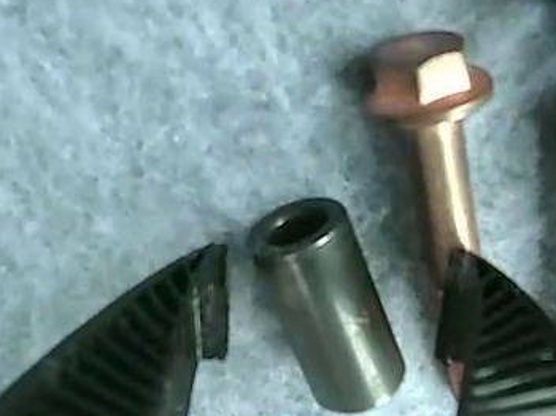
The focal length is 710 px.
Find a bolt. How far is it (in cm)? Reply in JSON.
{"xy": [437, 132], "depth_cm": 11.0}
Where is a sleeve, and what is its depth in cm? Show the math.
Pixel: (326, 307)
Edges: (286, 205), (375, 405)
Size in pixels = sqrt((375 - 286)**2 + (405 - 205)**2) = 219 px
Physical size ~ 3.6 cm
Depth = focal length * physical size / size in pixels = 710 * 3.6 / 219 = 11.7 cm
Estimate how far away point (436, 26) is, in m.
0.108
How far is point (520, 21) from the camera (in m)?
0.108
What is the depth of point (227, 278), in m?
0.117
